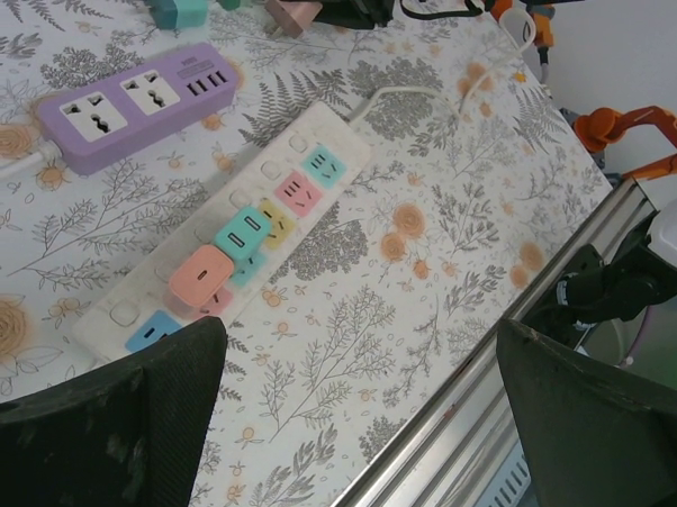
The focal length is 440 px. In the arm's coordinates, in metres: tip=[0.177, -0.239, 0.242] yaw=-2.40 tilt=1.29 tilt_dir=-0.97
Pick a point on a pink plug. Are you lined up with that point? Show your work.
Pink plug: at (202, 273)
Spot straight below the gripper: (229, 396)
Error right in the image ≈ -0.039 m
Error up in the image ≈ 0.068 m
Image right, in the arm's axes = (cos(yaw), sin(yaw)) = (cos(-2.40), sin(-2.40)) = (-0.737, -0.675)
Image up, in the arm's axes = (-sin(yaw), cos(yaw)) = (0.675, -0.737)
Move = error right × image right + error up × image up = -0.039 × (-0.737, -0.675) + 0.068 × (0.675, -0.737) = (0.075, -0.024) m
Target = tip + move = (0.177, -0.239) + (0.075, -0.024) = (0.252, -0.263) m
Distance to move = √(0.075² + (-0.024)²) = 0.079 m
Lined up (within 0.02 m)? 0.079 ≥ 0.02, so no
